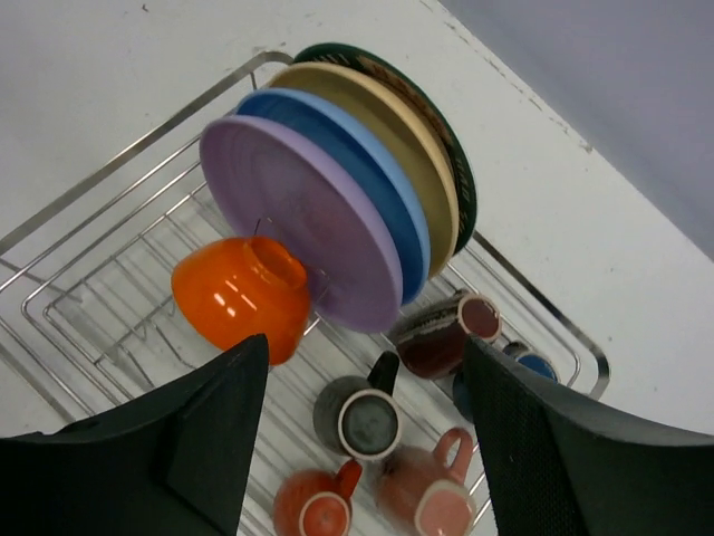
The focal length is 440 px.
Which side of the image would the blue plate at pixel (304, 112) move toward on its way to the dish rack at pixel (95, 334), the left or the right? -> left
Against the maroon mug, is the yellow plate at pixel (360, 95) down or up in the picture? -> up
Toward which side of the frame must the yellow plate at pixel (360, 95) be moved to get to the dish rack at pixel (95, 334)? Say left or right. -> left
From the camera's view, does the maroon mug sit to the right or to the left of the dish rack at pixel (95, 334)? -> right
